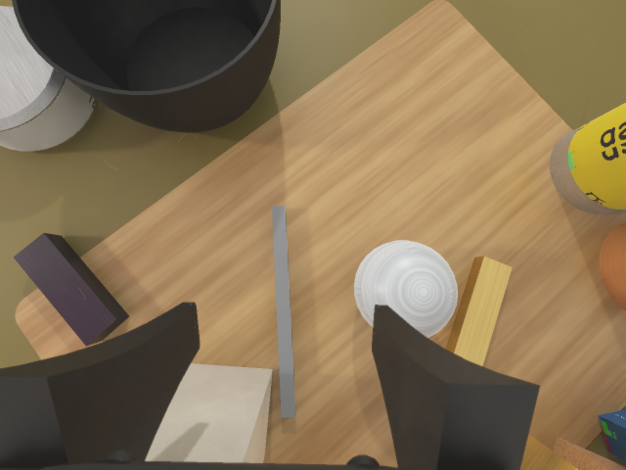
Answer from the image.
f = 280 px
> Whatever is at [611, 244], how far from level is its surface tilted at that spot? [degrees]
90
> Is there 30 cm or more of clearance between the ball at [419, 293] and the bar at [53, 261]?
no
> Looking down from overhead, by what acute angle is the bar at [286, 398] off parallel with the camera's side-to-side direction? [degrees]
86
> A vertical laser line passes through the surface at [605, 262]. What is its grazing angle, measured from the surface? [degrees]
0
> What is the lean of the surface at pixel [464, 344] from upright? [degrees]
90
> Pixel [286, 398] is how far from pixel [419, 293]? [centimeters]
11
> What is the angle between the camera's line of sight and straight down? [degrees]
8
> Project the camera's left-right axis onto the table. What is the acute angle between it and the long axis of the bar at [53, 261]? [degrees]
47
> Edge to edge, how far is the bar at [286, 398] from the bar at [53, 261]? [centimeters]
10
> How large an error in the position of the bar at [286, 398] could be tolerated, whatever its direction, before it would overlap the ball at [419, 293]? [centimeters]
4
